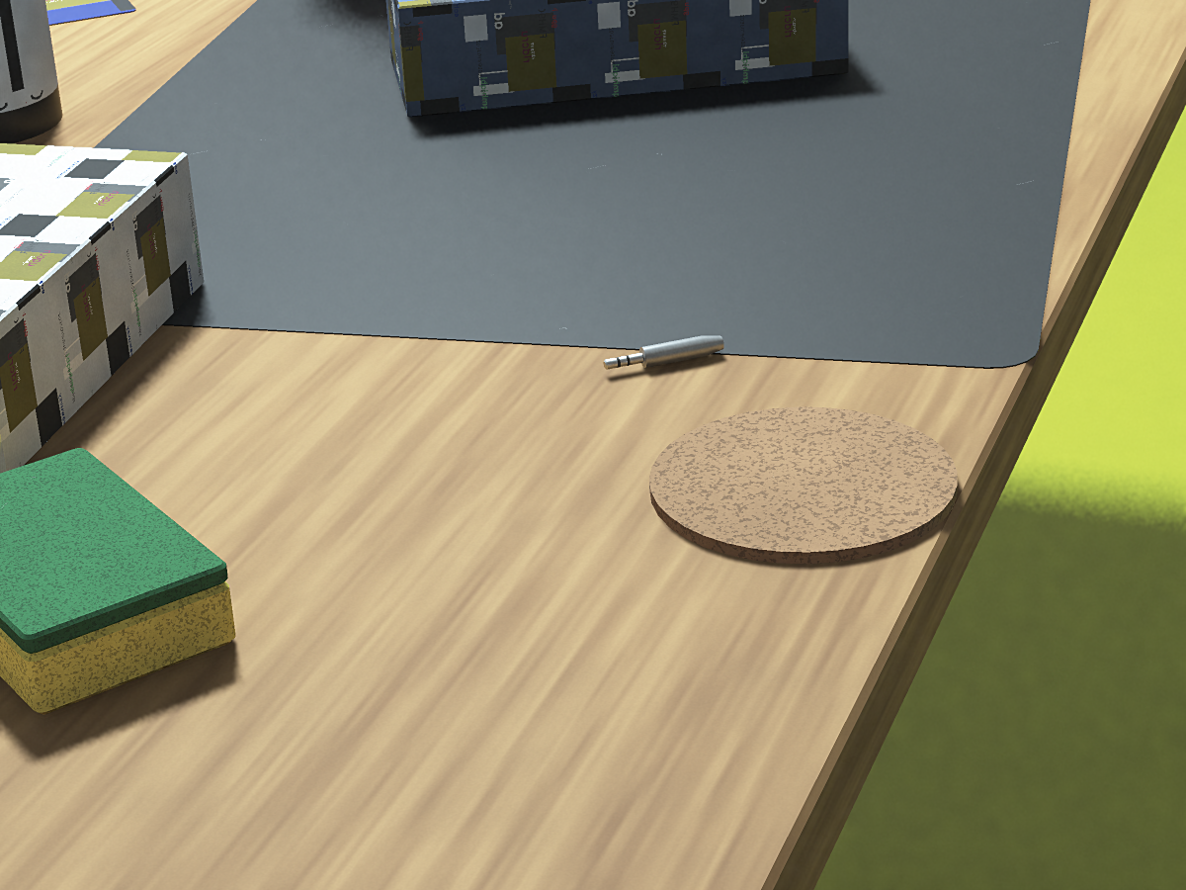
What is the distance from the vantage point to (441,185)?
3.341ft

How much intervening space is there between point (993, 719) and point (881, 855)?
0.192m

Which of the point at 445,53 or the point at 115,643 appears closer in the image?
the point at 115,643

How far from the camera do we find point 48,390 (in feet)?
2.700

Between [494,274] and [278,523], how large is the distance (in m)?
0.196

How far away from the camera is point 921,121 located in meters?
1.059

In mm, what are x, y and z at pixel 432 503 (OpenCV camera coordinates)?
(-50, 18, 776)

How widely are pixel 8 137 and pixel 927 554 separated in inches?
20.80

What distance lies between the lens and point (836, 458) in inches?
30.78

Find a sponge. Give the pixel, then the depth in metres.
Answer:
(98,583), 0.689 metres

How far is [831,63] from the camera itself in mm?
1114

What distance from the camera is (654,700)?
0.671 m

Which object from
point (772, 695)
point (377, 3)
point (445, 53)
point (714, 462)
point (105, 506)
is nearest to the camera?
point (772, 695)

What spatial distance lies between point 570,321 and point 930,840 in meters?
0.939

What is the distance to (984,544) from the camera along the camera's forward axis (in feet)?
6.899

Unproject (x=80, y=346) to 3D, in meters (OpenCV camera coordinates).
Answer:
(-0.174, -0.033, 0.843)

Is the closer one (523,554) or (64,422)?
(523,554)

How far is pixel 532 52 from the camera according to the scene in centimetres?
108.9
